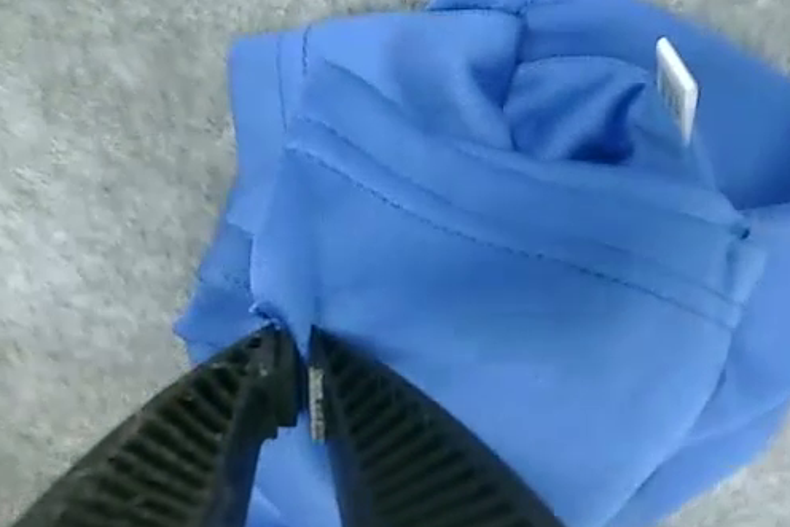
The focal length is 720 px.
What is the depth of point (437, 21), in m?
0.16
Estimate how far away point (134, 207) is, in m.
0.19
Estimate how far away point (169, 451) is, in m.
0.10
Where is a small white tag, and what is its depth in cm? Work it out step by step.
Pixel: (677, 86)
Opposite edges: (658, 44), (694, 120)
Span in pixels = sqrt((694 - 658)^2 + (120 - 44)^2) = 84 px
True span ≈ 1.9 cm
Distance from the camera = focal length * true span / span in pixels = 720 * 1.9 / 84 = 16.3 cm
